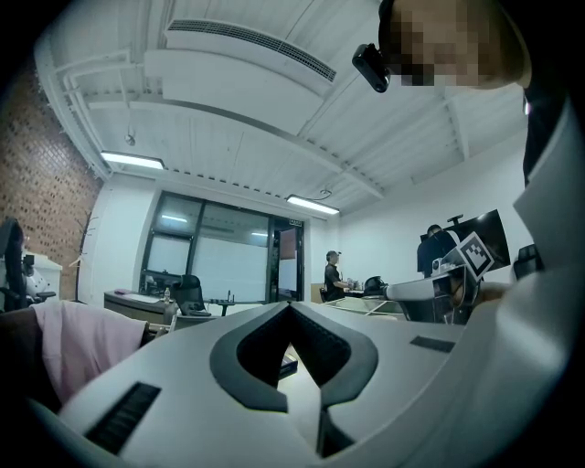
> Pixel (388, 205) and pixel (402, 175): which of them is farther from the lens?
Farther: pixel (388, 205)
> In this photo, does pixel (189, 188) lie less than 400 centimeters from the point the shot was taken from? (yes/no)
yes
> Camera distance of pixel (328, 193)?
About 310 centimeters.
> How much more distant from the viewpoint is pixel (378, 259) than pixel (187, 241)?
41 centimeters farther.
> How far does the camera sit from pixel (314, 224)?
Approximately 410 centimeters.
